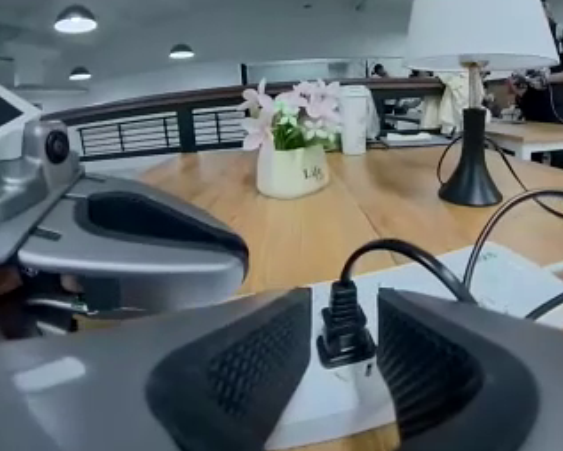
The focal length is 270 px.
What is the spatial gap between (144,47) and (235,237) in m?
6.236

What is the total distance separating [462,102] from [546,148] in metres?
0.495

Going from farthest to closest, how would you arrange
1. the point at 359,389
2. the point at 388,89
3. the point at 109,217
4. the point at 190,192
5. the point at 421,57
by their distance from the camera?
the point at 388,89, the point at 190,192, the point at 421,57, the point at 109,217, the point at 359,389

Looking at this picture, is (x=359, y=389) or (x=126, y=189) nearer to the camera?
(x=359, y=389)

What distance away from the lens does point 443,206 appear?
0.324 m

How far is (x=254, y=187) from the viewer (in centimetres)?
50.6

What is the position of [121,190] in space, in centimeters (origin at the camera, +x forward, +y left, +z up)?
(15.2, 9.4, 1.6)

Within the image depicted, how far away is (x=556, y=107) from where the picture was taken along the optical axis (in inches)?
42.00

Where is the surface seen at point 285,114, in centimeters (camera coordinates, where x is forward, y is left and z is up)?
(35.2, -0.1, 15.2)

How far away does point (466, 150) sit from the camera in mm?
310

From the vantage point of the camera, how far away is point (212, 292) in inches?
5.29

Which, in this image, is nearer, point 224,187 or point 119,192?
point 119,192

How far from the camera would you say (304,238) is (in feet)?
1.001

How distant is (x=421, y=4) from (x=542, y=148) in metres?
1.130

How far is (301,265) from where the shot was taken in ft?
0.854

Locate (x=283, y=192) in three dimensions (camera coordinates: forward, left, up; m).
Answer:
(0.422, -0.002, 0.051)

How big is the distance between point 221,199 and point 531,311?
428 millimetres

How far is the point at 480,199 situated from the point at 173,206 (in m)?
0.363

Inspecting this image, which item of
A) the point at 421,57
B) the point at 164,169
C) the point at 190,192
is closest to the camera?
the point at 421,57

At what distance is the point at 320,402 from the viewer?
0.387ft

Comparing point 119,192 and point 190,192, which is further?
point 190,192

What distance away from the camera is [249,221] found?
1.201 feet
